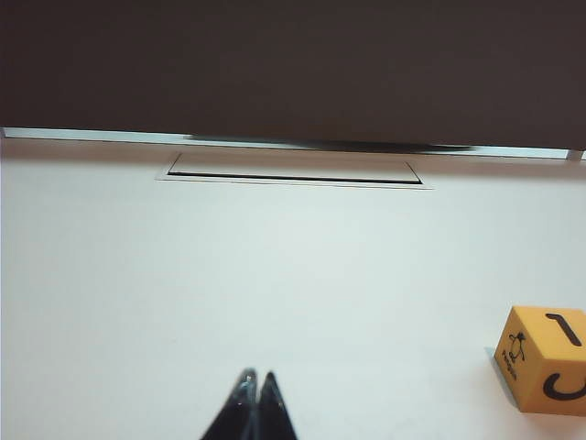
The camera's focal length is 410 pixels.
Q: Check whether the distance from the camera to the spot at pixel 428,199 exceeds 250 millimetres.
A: Yes.
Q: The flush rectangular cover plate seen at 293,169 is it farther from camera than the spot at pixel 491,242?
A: Yes.
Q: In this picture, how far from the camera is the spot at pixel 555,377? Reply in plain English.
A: I'd say 265 millimetres.
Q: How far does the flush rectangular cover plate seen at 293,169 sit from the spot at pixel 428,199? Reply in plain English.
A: I get 213 millimetres.
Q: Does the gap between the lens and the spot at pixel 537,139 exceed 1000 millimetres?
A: No.
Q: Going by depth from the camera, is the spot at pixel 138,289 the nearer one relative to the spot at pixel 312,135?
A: Yes.
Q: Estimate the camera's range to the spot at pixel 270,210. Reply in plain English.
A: Depth: 531 millimetres.
